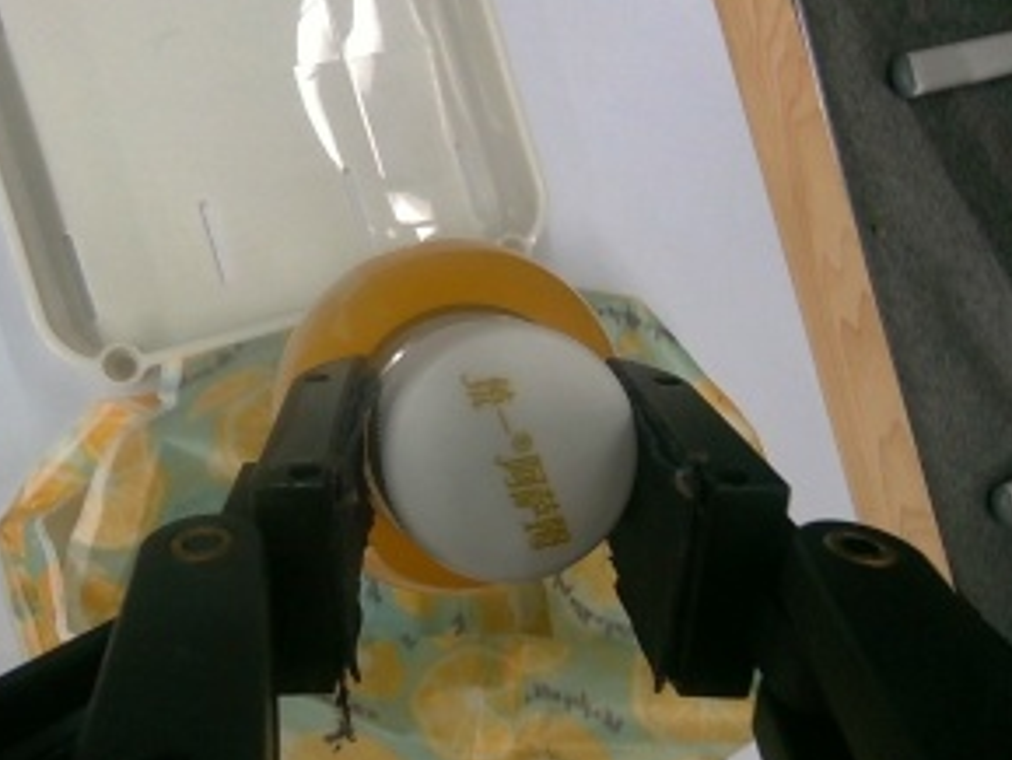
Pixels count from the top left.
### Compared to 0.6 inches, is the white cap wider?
yes

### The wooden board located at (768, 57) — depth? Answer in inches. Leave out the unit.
16.7

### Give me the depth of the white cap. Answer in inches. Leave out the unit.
3.6

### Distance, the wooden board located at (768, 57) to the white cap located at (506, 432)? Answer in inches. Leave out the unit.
16.9

